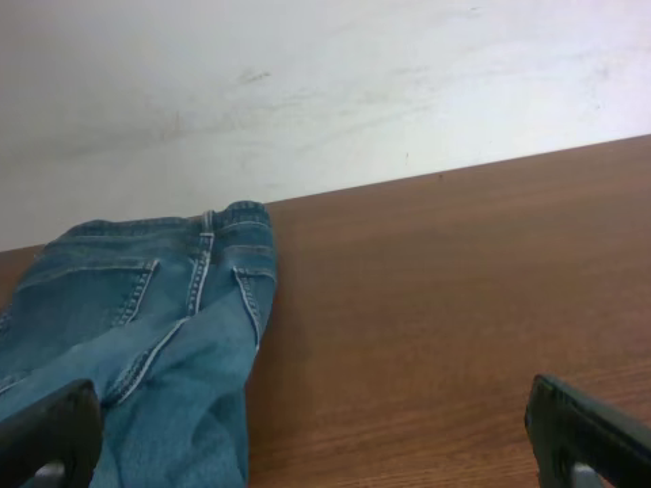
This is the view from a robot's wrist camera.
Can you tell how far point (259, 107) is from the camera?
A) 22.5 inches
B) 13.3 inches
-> A) 22.5 inches
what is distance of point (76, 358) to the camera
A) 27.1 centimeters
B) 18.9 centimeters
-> A) 27.1 centimeters
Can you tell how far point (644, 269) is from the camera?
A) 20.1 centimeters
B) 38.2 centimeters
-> B) 38.2 centimeters
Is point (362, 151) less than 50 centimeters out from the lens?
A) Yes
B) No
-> B) No
